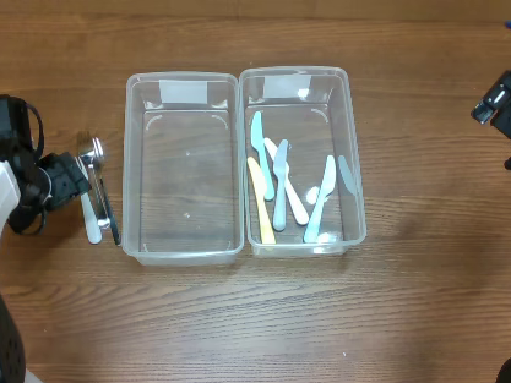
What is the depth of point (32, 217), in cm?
78.3
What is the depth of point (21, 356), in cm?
50.0
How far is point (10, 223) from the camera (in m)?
0.807
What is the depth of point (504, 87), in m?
0.664
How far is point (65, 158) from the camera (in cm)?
82.1
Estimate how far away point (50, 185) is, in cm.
76.7
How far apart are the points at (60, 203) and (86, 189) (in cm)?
4.2
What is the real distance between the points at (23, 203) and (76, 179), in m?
0.099
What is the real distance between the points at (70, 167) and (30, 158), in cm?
15.8
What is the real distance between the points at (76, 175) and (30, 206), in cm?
8.8
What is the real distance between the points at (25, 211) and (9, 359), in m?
0.357
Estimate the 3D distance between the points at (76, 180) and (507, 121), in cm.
57.6
